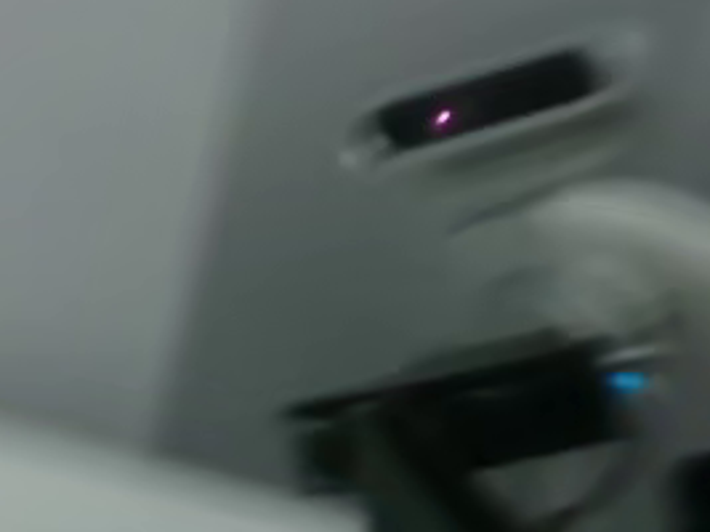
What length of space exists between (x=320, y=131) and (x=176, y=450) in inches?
8.47

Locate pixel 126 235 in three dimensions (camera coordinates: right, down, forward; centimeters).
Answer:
(-13.3, -1.8, 93.5)

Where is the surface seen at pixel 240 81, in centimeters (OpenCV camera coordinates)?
(-6.6, -10.6, 93.2)

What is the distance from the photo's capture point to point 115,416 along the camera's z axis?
961mm

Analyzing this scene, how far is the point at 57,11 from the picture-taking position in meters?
0.896

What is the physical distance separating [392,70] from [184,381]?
0.726 ft

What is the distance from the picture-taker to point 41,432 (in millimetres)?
952

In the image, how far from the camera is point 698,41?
3.158 ft

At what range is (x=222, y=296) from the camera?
963 mm

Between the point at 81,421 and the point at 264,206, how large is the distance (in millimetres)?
170

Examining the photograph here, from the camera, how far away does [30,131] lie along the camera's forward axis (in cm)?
90.8

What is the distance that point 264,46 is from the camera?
92.7 centimetres

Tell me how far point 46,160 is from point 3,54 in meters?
0.064

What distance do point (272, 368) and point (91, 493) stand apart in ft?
0.484

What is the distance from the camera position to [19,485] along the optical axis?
2.874 ft

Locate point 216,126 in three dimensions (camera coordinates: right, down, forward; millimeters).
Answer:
(-80, -81, 936)

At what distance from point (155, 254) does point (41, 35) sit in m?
0.142

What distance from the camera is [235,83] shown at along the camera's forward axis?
932 mm
